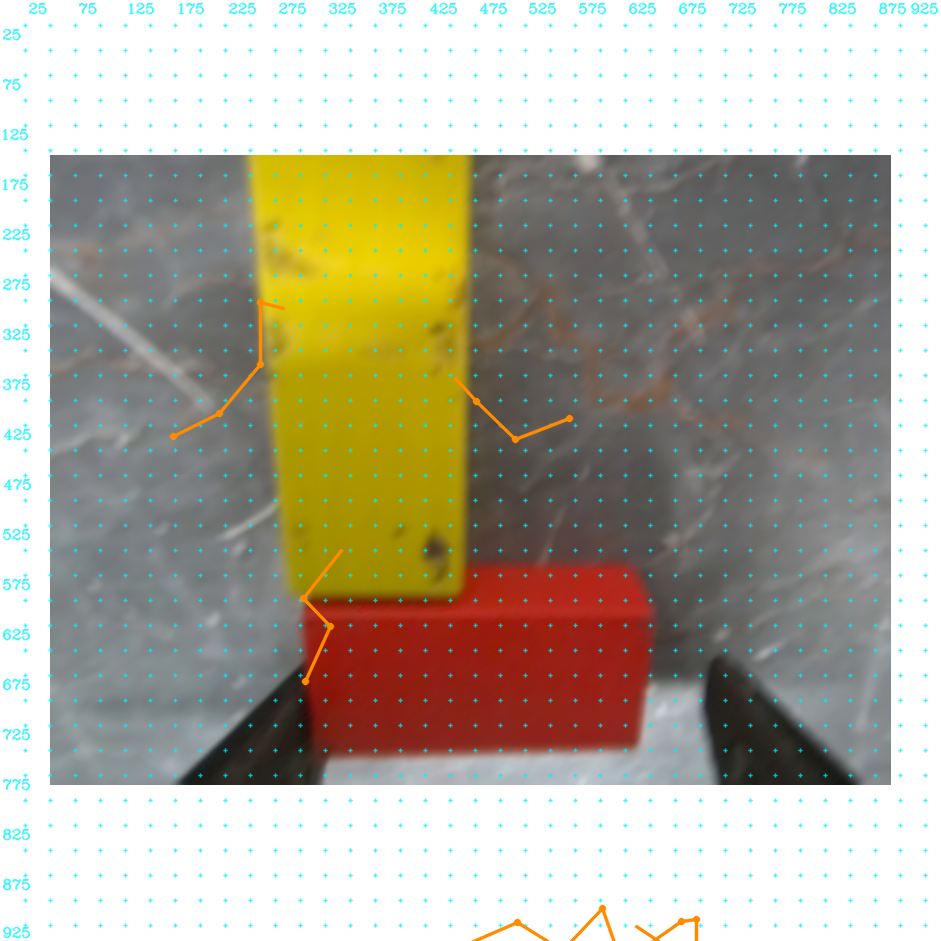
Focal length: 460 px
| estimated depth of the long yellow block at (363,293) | 6 centimetres |
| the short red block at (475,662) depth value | 8 centimetres |
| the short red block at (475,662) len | 6 centimetres |
